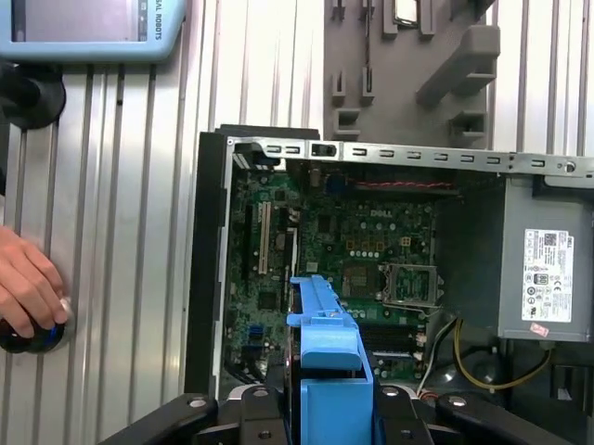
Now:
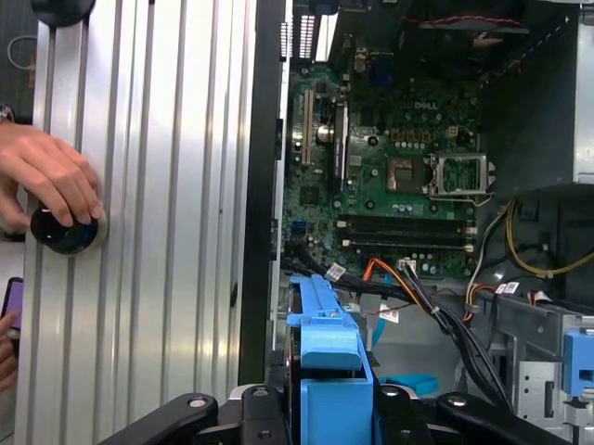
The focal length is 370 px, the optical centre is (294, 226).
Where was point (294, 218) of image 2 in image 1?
[252, 322]
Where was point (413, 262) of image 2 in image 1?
hidden
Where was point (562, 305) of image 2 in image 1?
hidden
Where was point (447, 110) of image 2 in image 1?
[402, 219]
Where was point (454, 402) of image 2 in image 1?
on the gripper
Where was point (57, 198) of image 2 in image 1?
[19, 313]
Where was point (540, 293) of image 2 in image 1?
hidden
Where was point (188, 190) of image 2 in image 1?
[153, 290]
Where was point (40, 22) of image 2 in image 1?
[12, 125]
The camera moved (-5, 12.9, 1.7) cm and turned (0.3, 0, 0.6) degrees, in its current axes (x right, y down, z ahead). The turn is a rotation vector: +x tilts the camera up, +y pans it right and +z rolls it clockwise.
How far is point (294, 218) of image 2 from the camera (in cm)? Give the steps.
In image 1: (252, 322)
Lens distortion: small
Corrected for the turn = (252, 322) rotated by (-0.3, 0, -0.6) degrees = (253, 325)
Shift in y = 325 - 218 = 107 px
Pixels from centre = 325 - 226 = 99 px
Depth = (focal length · move down - pixels from centre · move ahead) / shift = (370 · 12.9 - 99 · 1.7) / 107 = (4773 - 168.3) / 107 = 4604.7 / 107 = 43.0 cm
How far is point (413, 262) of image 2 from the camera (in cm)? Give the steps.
In image 1: hidden, so can't triangulate
Depth by eye ≈ 40.9 cm
